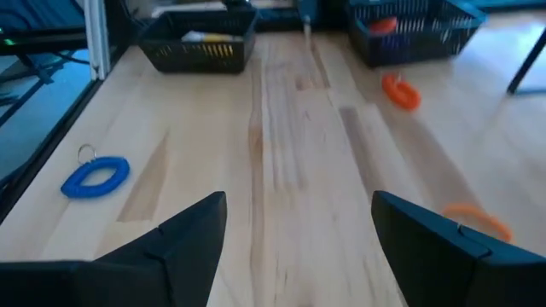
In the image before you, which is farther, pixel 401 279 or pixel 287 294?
pixel 287 294

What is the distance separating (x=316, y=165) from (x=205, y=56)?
0.707 ft

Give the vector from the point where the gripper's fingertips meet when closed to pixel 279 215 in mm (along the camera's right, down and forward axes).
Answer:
(-10, 33, 118)

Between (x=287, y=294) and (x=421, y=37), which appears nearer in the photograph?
(x=287, y=294)

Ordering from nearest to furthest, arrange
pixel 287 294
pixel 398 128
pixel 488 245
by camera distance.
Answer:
pixel 488 245
pixel 287 294
pixel 398 128

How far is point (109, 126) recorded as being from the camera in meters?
0.32

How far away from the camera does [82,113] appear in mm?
343

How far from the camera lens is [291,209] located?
231mm

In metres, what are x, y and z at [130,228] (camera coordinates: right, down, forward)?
(-0.122, 0.063, 0.226)

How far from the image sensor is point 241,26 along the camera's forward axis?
441 millimetres

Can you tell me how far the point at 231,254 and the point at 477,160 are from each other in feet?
0.77

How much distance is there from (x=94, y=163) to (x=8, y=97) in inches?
96.21

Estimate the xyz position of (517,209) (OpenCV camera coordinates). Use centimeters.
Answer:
(19.0, 4.5, 21.8)

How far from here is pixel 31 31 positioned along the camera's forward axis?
48.1 cm

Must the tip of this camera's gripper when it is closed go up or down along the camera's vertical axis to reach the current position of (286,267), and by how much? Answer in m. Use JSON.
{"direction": "down", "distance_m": 0.063}

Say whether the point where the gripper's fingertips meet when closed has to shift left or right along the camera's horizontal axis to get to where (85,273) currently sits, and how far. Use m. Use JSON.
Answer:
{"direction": "left", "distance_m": 0.036}

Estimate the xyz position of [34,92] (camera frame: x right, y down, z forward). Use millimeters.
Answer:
(-1756, -434, 1966)

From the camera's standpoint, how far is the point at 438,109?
30.9 centimetres

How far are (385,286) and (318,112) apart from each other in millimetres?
191

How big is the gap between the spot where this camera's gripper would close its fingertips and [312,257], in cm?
11.0

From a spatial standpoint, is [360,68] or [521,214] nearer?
[521,214]

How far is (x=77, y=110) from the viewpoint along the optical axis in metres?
0.35

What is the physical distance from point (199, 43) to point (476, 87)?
34.6 centimetres

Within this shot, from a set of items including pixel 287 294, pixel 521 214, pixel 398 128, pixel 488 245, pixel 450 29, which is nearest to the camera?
pixel 488 245

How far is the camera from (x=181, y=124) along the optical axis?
318 millimetres

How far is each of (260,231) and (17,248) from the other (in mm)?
195

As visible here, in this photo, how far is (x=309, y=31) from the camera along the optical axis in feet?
1.49
